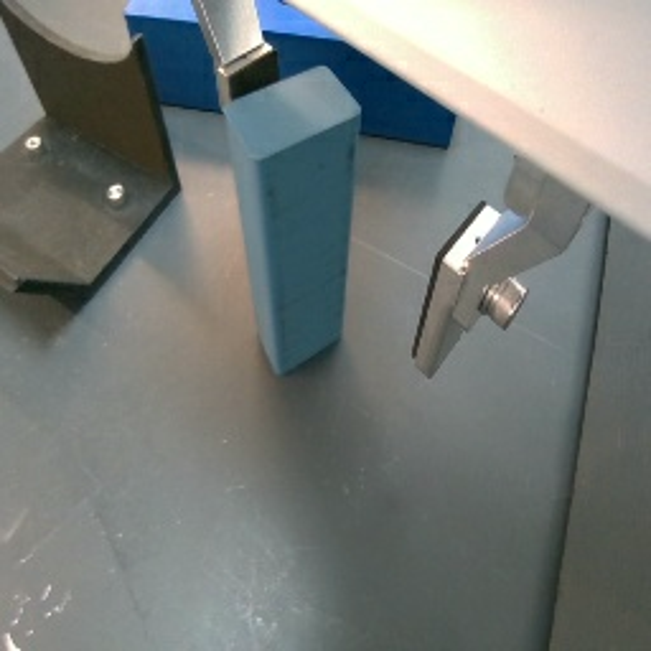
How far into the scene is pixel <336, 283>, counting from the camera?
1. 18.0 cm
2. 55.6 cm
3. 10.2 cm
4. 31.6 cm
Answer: 1
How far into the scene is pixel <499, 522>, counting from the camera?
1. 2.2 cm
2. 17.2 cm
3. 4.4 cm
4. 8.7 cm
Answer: 2
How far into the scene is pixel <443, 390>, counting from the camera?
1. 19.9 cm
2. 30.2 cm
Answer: 1
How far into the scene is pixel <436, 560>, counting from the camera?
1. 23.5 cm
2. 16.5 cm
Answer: 2
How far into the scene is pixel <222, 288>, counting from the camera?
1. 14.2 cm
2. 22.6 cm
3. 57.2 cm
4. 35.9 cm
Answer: 2
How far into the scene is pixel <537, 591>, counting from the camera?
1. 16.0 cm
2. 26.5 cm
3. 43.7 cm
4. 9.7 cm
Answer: 1
